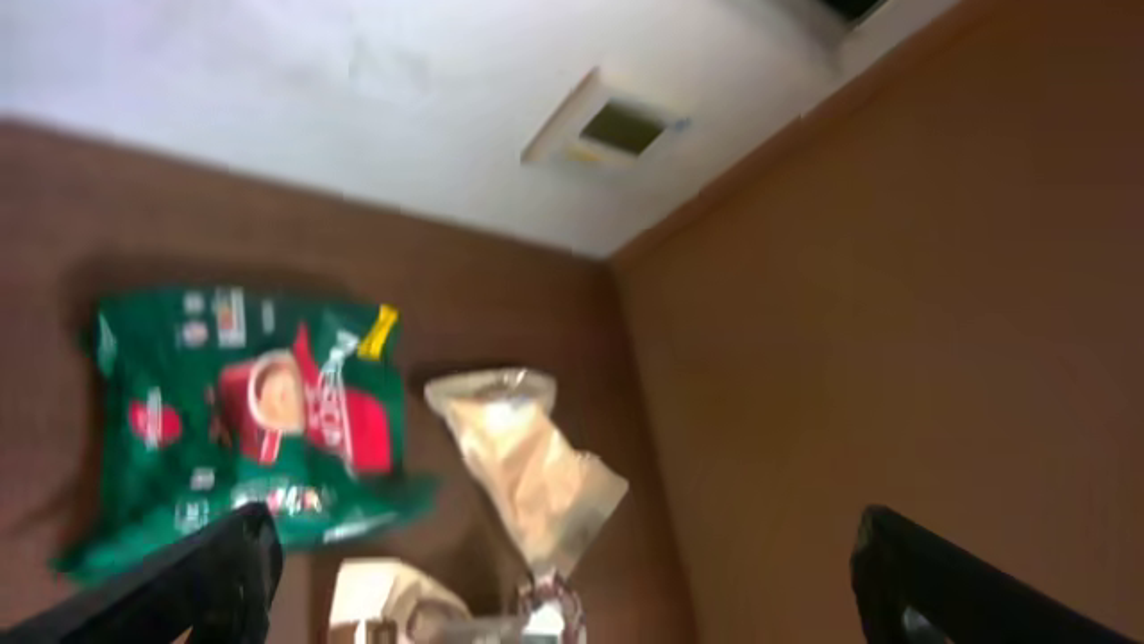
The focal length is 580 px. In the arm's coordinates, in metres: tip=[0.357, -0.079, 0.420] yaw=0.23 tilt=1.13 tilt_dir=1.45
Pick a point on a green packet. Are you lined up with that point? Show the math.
Green packet: pixel (256, 403)
Spot straight below the gripper: below the image
Gap right in the image ≈ -0.023 m
Gap up in the image ≈ 0.144 m
Image right, in the arm's axes = (cos(yaw), sin(yaw)) = (cos(0.23), sin(0.23)) = (0.974, 0.228)
Image up, in the arm's axes = (-sin(yaw), cos(yaw)) = (-0.228, 0.974)
Move = gap right × image right + gap up × image up = -0.023 × (0.974, 0.228) + 0.144 × (-0.228, 0.974) = (-0.055, 0.135) m
Target = tip + move = (0.357, -0.079) + (-0.055, 0.135) = (0.302, 0.056) m
Length of the move = √((-0.055)² + 0.135²) = 0.146 m
Lined up (within 0.02 m)? 0.146 ≥ 0.02, so no
